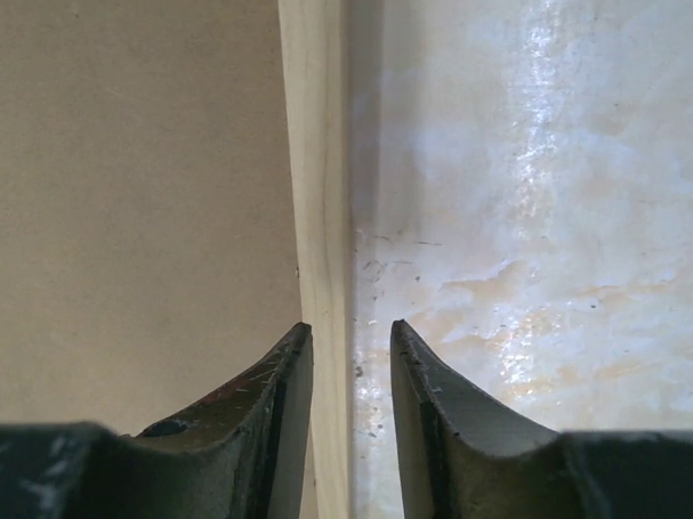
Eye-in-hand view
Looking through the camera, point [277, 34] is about 14cm away.
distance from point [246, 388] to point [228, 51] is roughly 10cm
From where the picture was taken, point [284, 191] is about 16cm away.
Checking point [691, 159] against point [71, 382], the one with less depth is point [691, 159].
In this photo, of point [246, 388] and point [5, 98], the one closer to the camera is point [246, 388].
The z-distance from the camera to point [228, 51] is 14cm.
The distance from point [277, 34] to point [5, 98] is 9cm.
